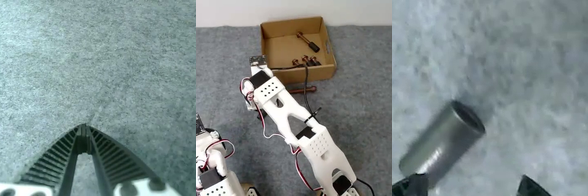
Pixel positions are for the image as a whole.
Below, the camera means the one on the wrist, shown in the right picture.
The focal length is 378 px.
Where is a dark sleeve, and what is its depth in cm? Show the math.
Position in the image: (443, 142)
Edge pixels: (424, 129), (456, 160)
Size in the image = √((456 - 424)² + (160 - 129)²) = 45 px
Real size ≈ 1.7 cm
Depth = focal length × real size / size in the image = 378 × 1.7 / 45 = 14.3 cm
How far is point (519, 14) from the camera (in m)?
0.139
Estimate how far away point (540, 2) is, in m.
0.137
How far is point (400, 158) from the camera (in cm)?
16.1
